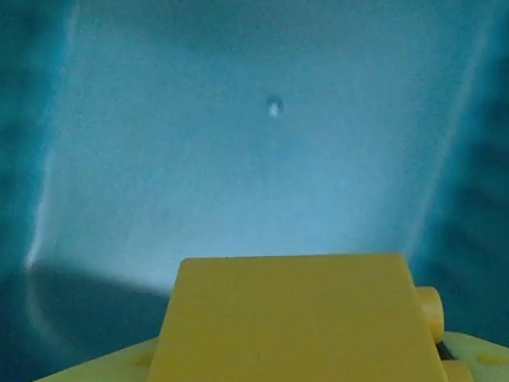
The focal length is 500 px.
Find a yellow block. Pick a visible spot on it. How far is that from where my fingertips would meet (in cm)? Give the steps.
Where the fingertips would meet: at (313, 361), depth ≈ 9.3 cm
Yellow block: at (297, 373), depth ≈ 5.8 cm
Forward = object depth - fingertip depth = 5.8 - 9.3 = -3.5 cm
Right of the fingertips ≈ -0.2 cm
Down from the fingertips ≈ -1.1 cm
Distance = √(forward² + right² + down²) = √((-3.5)² + (-0.2)² + (-1.1)²) = 3.7 cm
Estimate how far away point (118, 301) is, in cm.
17.2
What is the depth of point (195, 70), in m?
0.160
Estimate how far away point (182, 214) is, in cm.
17.2
